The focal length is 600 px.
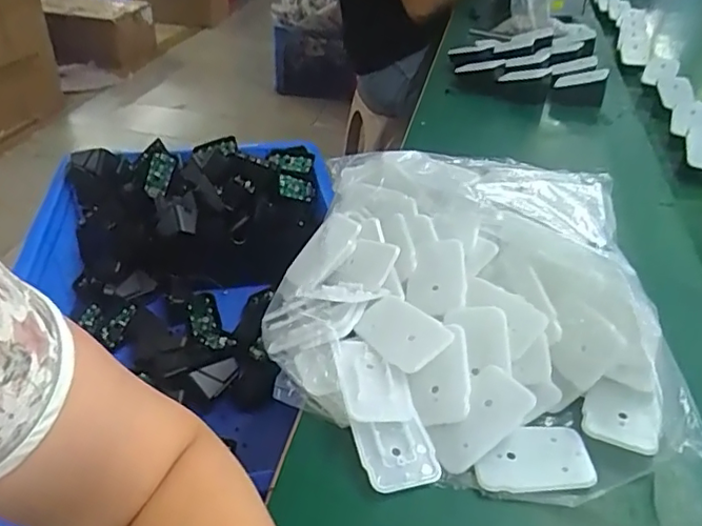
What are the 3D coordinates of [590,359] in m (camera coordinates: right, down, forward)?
(0.150, 0.060, 0.375)

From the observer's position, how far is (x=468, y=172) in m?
0.522

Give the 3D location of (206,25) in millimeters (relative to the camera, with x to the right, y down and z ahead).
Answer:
(-635, -1044, 2626)

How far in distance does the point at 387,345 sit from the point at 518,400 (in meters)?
0.090

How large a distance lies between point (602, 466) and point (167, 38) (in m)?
2.402

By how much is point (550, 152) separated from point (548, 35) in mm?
250

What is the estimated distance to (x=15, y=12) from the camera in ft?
5.581

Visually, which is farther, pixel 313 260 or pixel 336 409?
pixel 313 260

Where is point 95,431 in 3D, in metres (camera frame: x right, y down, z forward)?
(-0.112, 0.074, 0.262)

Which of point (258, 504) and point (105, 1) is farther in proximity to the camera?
point (105, 1)

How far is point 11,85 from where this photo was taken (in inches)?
66.65

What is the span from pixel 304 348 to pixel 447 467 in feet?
0.403

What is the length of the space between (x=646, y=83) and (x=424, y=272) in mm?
586

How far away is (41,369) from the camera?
22.9 cm

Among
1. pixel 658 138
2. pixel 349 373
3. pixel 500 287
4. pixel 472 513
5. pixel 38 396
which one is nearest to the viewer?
pixel 38 396

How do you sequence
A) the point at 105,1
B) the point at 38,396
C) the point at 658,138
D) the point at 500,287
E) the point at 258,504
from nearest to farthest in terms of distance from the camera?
1. the point at 38,396
2. the point at 258,504
3. the point at 500,287
4. the point at 658,138
5. the point at 105,1

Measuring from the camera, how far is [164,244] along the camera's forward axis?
2.621ft

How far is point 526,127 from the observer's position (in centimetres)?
77.4

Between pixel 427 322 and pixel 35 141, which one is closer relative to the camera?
pixel 427 322

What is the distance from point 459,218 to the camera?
46.9 cm

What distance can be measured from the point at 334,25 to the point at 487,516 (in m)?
1.809

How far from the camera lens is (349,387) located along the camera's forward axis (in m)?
0.375

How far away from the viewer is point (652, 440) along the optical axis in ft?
1.152
